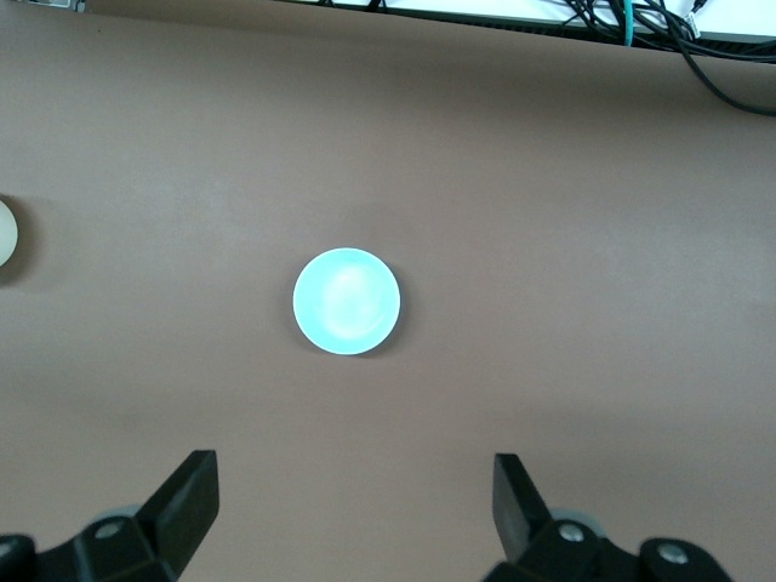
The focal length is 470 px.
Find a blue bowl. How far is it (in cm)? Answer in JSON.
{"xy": [346, 303], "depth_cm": 56.5}
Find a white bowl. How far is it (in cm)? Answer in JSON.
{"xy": [6, 230], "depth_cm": 56.4}
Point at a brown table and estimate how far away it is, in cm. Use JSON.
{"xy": [583, 243], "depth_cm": 56.5}
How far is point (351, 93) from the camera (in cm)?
57.3
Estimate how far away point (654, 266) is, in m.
0.56
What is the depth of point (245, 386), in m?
0.57
